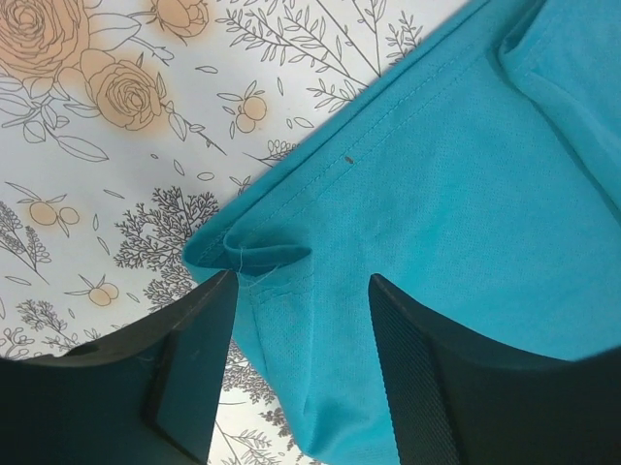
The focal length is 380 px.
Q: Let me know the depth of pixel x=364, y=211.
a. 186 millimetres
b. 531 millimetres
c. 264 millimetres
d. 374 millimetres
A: a
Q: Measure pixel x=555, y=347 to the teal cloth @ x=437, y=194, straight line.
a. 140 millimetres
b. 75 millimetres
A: a
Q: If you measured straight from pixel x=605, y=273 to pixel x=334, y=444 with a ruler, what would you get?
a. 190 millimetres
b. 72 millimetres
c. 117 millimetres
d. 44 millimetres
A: a
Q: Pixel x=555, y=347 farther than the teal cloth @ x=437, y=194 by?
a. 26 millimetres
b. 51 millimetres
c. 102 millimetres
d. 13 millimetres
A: b
